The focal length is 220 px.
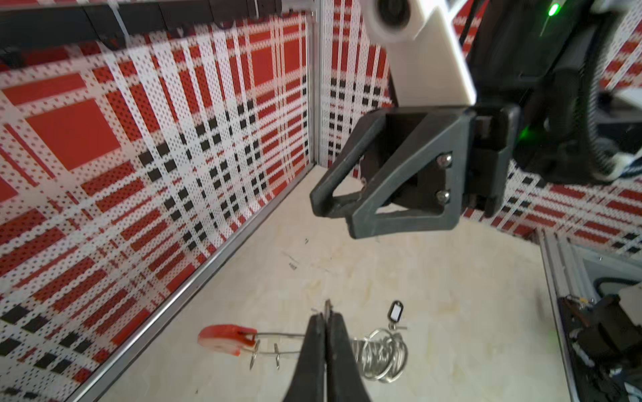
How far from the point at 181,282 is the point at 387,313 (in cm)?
47.8

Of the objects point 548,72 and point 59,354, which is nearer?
point 548,72

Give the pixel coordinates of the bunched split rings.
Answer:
(382, 351)

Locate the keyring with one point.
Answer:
[225, 339]

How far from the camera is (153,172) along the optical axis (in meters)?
0.40

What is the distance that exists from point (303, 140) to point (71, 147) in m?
0.59

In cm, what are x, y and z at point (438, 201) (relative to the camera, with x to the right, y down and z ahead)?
(6.8, 0.2, 13.6)

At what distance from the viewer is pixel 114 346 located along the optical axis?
44.1cm

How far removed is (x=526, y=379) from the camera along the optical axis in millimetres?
408

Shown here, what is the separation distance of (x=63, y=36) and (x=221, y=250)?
0.45m

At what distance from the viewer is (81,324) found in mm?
380

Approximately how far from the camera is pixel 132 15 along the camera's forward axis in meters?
0.26

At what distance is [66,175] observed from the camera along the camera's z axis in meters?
0.30

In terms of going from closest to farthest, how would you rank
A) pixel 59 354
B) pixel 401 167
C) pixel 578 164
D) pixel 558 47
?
pixel 401 167 < pixel 558 47 < pixel 578 164 < pixel 59 354

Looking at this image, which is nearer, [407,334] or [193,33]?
[193,33]

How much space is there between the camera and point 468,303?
19.70 inches

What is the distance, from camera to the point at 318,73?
693mm

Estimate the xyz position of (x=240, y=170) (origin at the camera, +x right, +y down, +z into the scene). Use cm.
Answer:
(-22.5, -6.9, 59.5)

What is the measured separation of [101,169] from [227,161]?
238mm
